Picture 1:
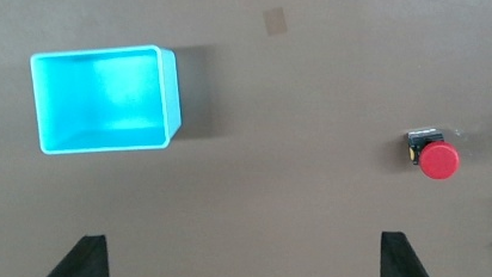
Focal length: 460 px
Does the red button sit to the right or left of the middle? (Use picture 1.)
right
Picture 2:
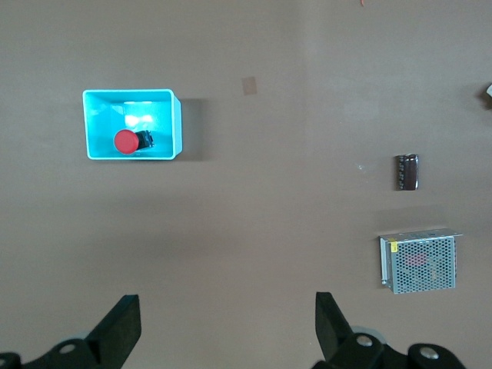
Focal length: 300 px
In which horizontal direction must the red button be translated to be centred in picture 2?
right
